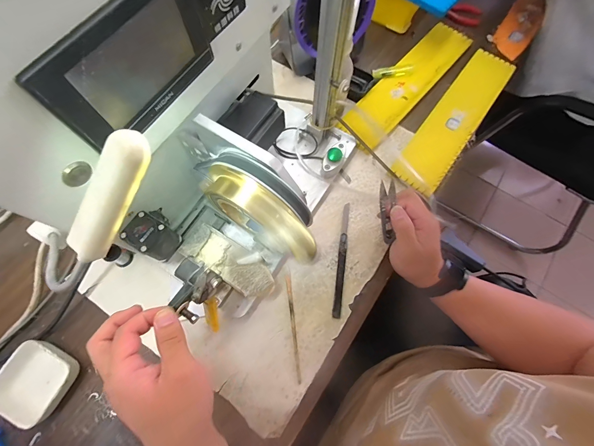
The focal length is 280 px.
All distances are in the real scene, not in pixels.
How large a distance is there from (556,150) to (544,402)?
0.799 m

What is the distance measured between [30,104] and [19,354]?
1.213 ft

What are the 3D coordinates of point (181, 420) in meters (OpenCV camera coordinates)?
(-0.094, 0.161, 0.230)

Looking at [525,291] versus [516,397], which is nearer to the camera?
[516,397]

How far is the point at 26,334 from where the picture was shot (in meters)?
0.404

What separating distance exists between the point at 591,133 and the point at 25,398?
1.235 meters

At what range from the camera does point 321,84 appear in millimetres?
369

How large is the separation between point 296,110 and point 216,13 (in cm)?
26.9

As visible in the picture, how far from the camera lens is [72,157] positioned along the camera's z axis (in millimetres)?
207

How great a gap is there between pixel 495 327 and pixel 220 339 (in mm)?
375

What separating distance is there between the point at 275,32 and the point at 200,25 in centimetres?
37.4

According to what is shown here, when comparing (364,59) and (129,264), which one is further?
(364,59)

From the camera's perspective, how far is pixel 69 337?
16.11 inches

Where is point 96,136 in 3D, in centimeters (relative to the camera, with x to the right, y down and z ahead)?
(-14.9, -6.4, 20.9)

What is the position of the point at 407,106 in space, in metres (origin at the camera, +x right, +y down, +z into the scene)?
(0.207, -0.218, 0.527)

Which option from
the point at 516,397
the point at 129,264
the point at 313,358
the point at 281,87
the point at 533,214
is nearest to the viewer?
the point at 516,397

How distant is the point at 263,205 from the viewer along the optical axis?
0.864 ft

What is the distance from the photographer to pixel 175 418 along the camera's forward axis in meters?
0.229

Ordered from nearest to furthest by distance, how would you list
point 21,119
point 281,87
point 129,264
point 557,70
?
point 21,119 < point 129,264 < point 281,87 < point 557,70

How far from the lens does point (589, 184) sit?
2.586 feet

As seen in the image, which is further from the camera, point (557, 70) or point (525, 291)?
point (557, 70)

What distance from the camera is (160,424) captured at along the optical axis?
0.746 ft

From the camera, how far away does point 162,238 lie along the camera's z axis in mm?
344
